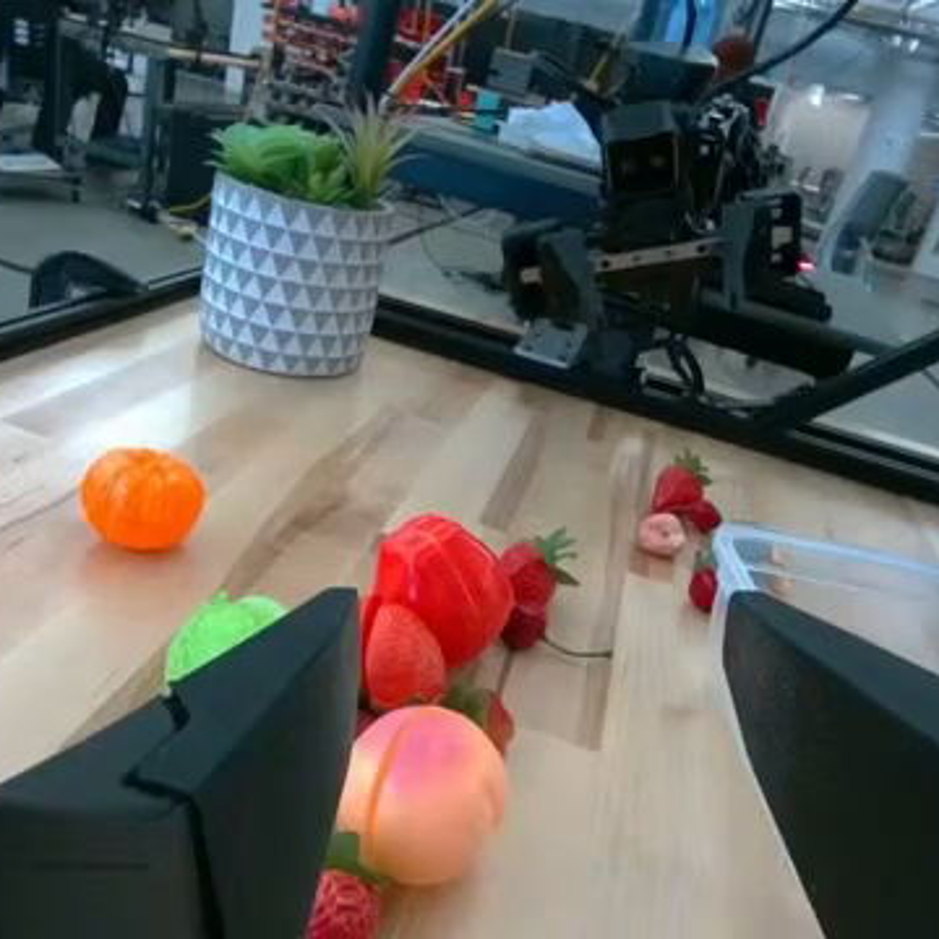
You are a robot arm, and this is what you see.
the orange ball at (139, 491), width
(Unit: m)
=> about 0.052 meters
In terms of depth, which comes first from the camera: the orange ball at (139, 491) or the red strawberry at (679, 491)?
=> the orange ball
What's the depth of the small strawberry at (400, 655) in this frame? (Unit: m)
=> about 0.298 meters
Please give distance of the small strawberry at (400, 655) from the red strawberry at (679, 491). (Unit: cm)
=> about 32.1 centimeters
